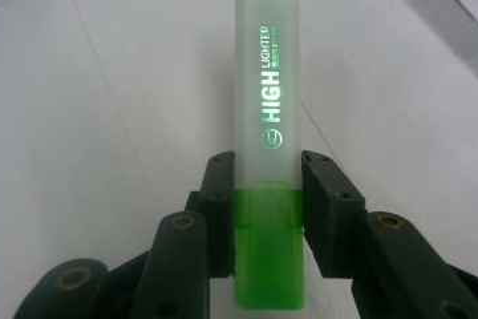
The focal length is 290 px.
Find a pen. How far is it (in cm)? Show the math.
Position in the image: (267, 165)
Opposite edges: (235, 154), (300, 154)
Apparent size = 300 - 235 = 65 px
Actual size: about 2.0 cm
Distance = focal length * actual size / apparent size = 290 * 2.0 / 65 = 8.9 cm
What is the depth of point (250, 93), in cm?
8.8
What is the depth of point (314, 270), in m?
0.131
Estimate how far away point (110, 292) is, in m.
0.059
